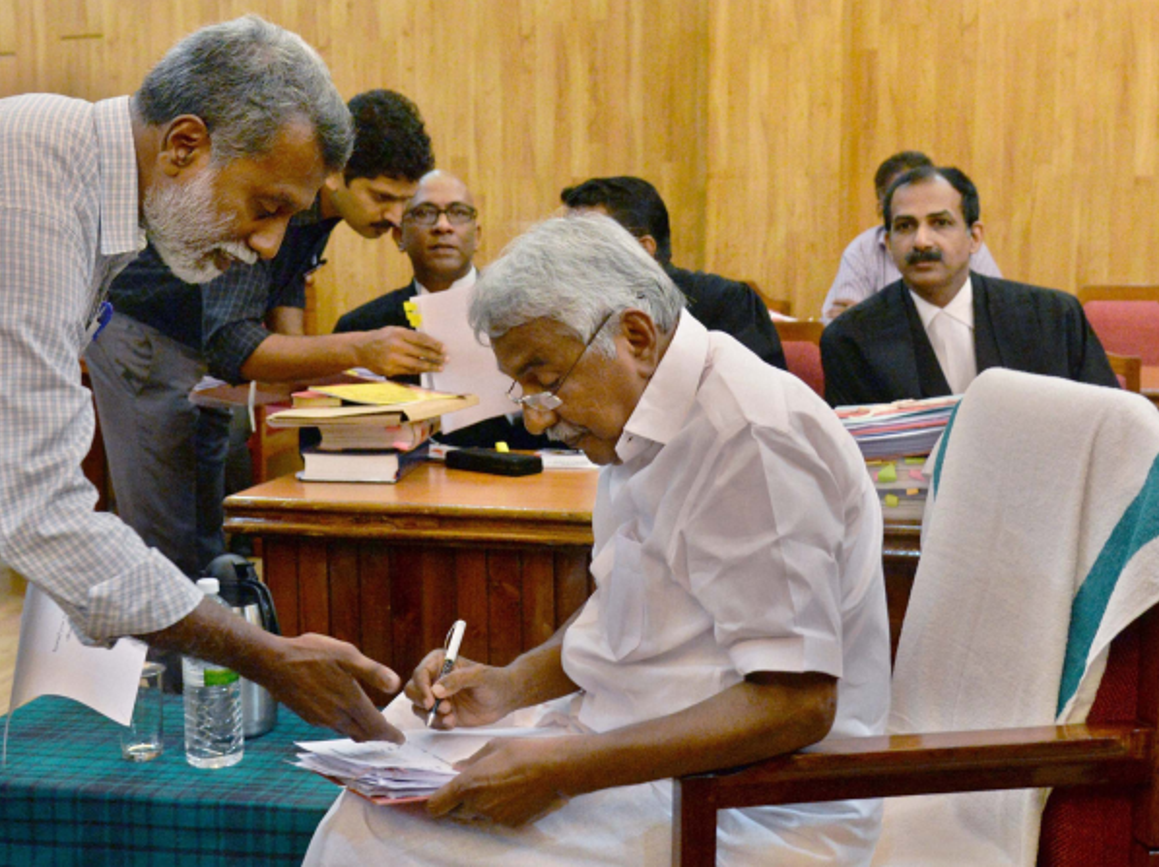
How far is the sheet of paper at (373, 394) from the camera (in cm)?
260.0
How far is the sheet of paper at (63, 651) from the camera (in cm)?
181.5
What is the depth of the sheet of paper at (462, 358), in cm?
269.1
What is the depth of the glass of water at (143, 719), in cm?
189.0
